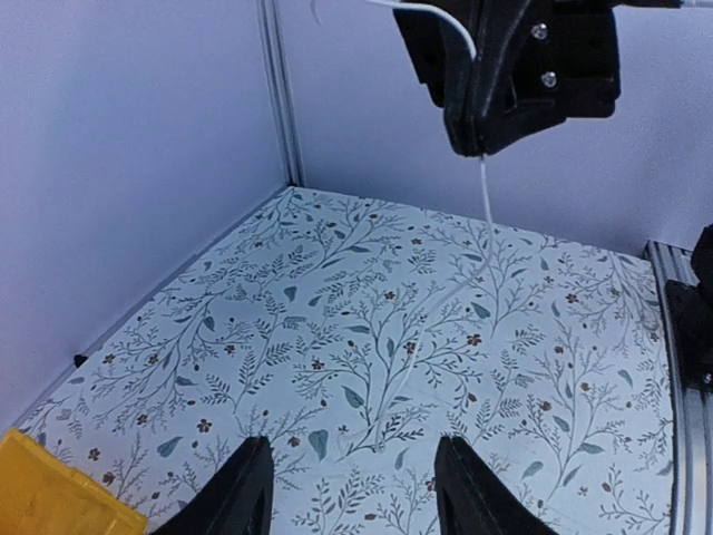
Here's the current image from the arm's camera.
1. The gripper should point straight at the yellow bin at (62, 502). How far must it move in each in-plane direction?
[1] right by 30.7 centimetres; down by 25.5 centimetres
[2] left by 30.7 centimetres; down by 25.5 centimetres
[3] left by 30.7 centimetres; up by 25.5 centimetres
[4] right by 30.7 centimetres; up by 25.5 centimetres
2
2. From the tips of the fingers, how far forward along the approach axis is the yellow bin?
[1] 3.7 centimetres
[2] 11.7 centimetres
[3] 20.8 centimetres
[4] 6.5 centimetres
4
